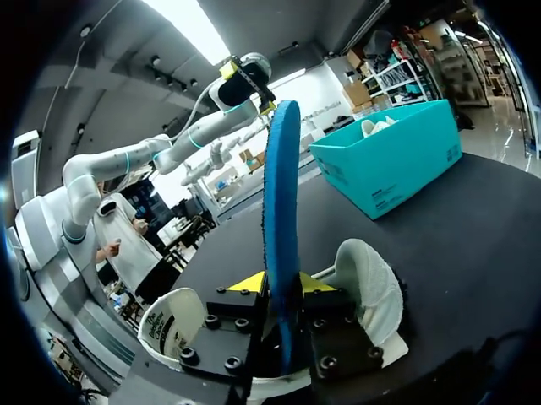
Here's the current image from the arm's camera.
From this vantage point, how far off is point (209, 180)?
435 cm
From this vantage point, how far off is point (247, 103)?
48 cm
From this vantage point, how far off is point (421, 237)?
19 cm
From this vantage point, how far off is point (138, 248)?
86 cm
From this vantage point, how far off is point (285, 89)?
388 cm
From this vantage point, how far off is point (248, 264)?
40 cm
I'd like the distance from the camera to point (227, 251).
55 cm
